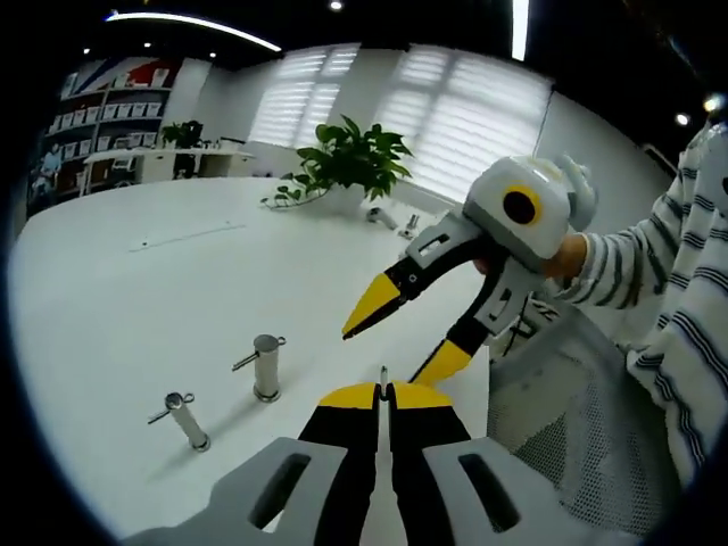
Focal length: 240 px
In this image, the depth of the surface at 476,366 is roughly 32.0 cm.
The surface at 284,147 has a depth from the camera of 291.7 cm.
Between the surface at 435,150 and the surface at 427,342, the distance is 237.7 cm.
Between the surface at 482,297 and the surface at 523,425, the lens is nearest to the surface at 482,297.
The surface at 427,342 is at a depth of 33.9 cm.
